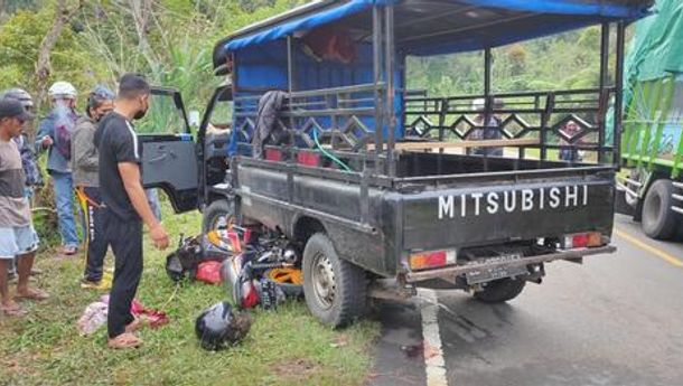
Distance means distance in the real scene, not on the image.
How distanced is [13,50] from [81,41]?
5.26 feet

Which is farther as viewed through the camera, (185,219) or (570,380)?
(185,219)

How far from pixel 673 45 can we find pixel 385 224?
19.3ft

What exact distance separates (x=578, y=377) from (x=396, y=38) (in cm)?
423

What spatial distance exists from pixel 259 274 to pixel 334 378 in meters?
1.66

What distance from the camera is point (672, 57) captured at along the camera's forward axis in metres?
8.28

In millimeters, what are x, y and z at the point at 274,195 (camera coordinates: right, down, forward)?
(-571, 19, 5801)

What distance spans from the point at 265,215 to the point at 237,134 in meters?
1.16

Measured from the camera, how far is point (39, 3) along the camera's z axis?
80.5ft

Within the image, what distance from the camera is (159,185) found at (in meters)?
7.11

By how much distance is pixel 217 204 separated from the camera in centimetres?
751

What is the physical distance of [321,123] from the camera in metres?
6.46

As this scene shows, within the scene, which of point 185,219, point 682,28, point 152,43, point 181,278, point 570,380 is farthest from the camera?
point 152,43

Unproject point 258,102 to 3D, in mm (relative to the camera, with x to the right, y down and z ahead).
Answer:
(-795, -864, 6445)

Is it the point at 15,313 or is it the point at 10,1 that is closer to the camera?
the point at 15,313

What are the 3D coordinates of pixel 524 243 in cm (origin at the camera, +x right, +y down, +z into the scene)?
(135, 37, 500)

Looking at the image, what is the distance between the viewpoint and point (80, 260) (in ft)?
23.5

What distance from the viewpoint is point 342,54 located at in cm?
729

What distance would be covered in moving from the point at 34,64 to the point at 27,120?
8773 mm

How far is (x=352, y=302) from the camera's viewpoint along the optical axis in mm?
4840

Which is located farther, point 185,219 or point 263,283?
point 185,219

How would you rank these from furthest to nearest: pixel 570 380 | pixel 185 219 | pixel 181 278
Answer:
pixel 185 219 → pixel 181 278 → pixel 570 380

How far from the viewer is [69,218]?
24.2 feet
